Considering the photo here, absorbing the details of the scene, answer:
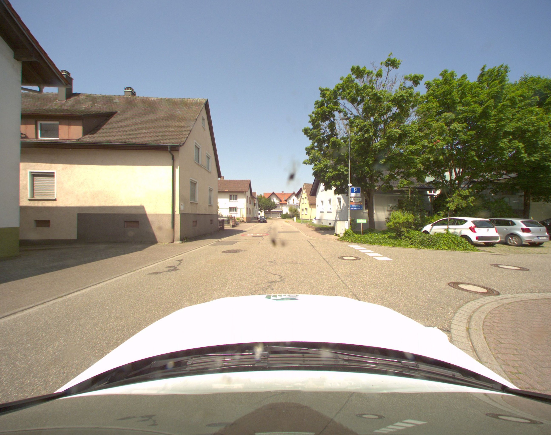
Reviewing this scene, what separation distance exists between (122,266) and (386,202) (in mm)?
21496

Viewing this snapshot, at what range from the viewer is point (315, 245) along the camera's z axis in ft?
34.5

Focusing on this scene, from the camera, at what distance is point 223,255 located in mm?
8102

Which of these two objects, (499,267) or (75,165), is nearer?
(499,267)

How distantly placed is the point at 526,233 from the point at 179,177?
1843 centimetres

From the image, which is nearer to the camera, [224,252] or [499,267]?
[499,267]

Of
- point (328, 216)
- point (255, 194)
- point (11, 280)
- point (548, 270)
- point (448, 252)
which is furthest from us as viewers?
point (255, 194)

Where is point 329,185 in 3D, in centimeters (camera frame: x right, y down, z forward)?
(369, -227, 1525)

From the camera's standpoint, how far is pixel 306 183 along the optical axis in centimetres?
5270

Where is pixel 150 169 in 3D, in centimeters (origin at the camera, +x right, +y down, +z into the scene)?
(-719, -257, 1151)

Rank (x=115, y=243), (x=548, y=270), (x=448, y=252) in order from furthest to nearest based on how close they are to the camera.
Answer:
(x=115, y=243), (x=448, y=252), (x=548, y=270)

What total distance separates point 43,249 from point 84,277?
22.6ft

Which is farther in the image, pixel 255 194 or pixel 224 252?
pixel 255 194

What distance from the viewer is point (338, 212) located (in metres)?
22.2

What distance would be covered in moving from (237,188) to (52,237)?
3146cm

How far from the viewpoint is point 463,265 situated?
627 centimetres

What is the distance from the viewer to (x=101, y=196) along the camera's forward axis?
11406 mm

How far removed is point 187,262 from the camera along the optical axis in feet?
23.5

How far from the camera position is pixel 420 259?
7059mm

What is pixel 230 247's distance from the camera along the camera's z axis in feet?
34.3

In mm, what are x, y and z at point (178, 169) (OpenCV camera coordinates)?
(-5655, -2593, 11542)

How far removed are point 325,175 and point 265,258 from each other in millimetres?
8066

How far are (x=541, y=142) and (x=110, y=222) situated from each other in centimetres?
2489
